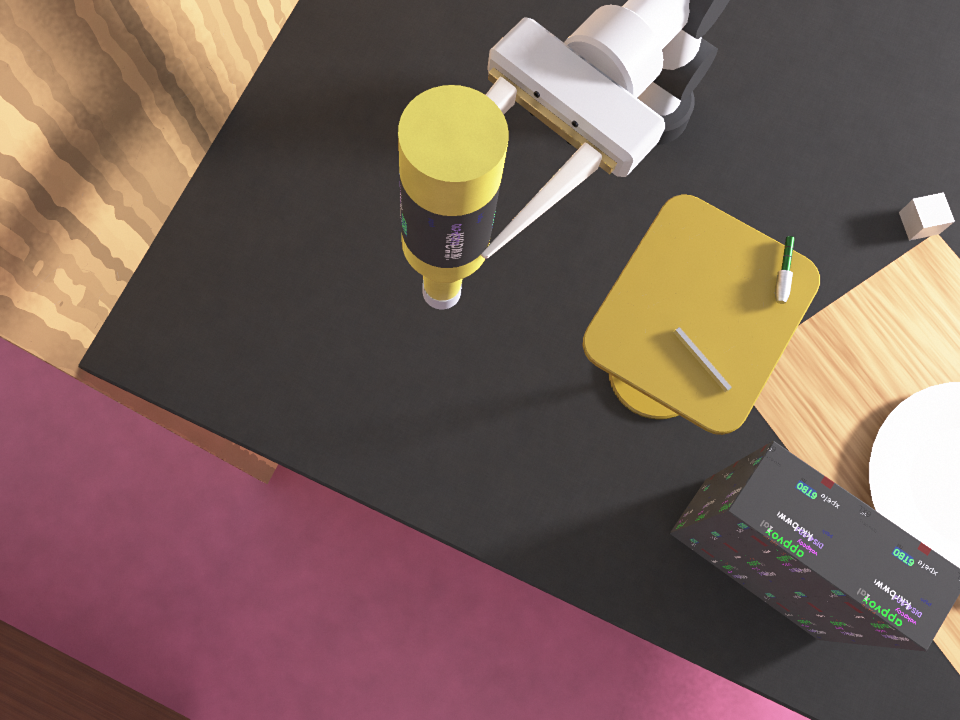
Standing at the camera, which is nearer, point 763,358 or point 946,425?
point 763,358

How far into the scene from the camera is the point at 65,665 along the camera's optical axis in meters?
1.502

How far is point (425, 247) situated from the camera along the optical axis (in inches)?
22.34

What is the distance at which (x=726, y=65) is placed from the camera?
954 mm

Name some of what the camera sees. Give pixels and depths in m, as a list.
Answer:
- box (819, 553): 0.621 m
- block (926, 216): 0.874 m

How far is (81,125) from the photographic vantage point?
72.5 cm

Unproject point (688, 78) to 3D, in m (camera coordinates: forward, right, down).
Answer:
(0.814, 0.188, -0.254)

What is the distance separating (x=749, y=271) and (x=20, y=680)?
1.204 m

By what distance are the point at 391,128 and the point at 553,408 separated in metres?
0.338

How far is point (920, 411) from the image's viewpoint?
843 mm

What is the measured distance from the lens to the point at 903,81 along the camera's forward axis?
94.8 centimetres

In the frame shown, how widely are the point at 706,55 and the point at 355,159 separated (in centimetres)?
35.8

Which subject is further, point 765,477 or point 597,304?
point 597,304

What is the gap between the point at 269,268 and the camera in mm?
897

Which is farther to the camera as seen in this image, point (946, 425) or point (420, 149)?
point (946, 425)

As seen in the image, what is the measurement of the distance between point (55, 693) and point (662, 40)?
1.254m

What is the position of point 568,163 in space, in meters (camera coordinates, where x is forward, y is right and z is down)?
(0.611, 0.060, -0.133)

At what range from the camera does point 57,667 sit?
4.821ft
